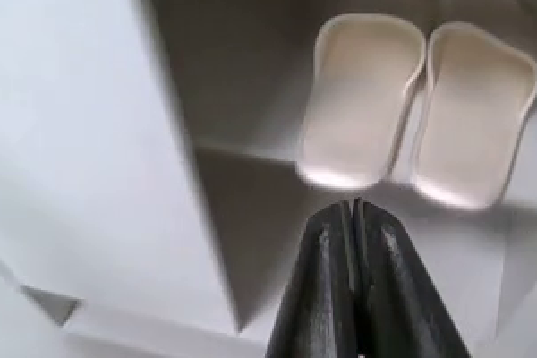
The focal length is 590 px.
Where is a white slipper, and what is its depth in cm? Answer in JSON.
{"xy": [485, 72], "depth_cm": 50.3}
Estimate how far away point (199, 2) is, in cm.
56.9
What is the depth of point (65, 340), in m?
0.836
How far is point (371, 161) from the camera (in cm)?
47.2
